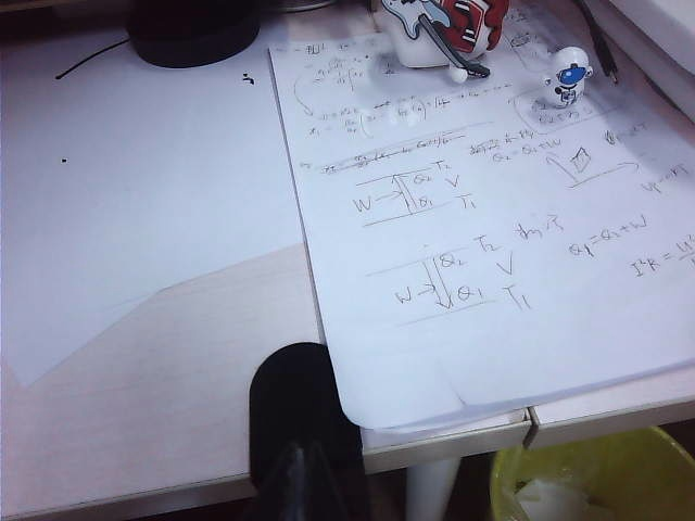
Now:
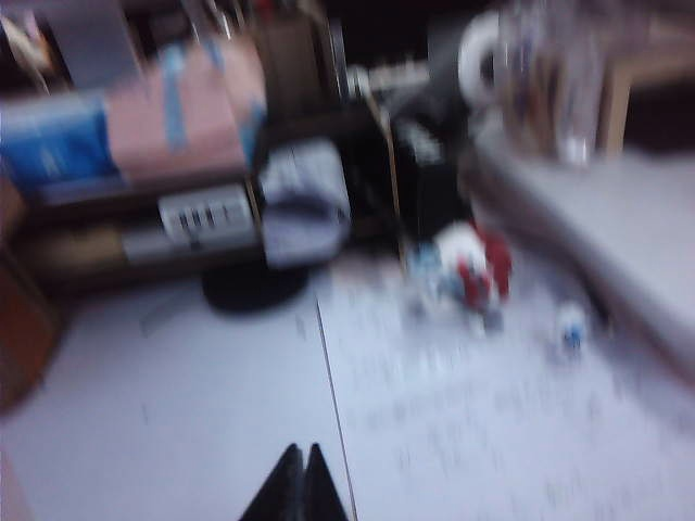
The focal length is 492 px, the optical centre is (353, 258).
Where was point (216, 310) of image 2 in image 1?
[144, 58]
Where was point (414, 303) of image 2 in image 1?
[385, 51]
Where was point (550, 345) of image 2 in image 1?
[541, 94]
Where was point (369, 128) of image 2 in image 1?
out of view
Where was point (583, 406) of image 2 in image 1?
[572, 153]
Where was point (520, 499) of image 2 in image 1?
[493, 241]
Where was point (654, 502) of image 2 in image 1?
[641, 242]
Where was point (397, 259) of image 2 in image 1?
[368, 5]
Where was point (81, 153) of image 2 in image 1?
out of view
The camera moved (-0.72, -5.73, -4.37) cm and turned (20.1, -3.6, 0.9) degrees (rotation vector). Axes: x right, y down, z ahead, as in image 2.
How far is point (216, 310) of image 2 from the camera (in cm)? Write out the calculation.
Same point in image 1: (144, 58)
Lens distortion: small
Corrected for the turn = (144, 58) rotated by (-20.1, 3.6, -0.9) degrees = (192, 246)
Parallax in y = 246 - 310 = -64 px
Pixels from centre = 246 - 258 = -12 px
Depth = (focal length * move down - pixels from centre * move ahead) / parallax = (492 * (-5.73) - (-12) * (-4.37)) / (-64) = (-2819.16 - 52.44) / (-64) = -2871.6 / (-64) = 44.9 cm
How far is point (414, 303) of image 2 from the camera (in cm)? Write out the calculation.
Same point in image 1: (385, 51)
Lens distortion: small
Corrected for the turn = (385, 51) rotated by (-20.1, 3.6, -0.9) degrees = (411, 233)
Parallax in y = 233 - 303 = -70 px
Pixels from centre = 233 - 258 = -25 px
Depth = (focal length * move down - pixels from centre * move ahead) / parallax = (492 * (-5.73) - (-25) * (-4.37)) / (-70) = (-2819.16 - 109.25) / (-70) = -2928.41 / (-70) = 41.8 cm
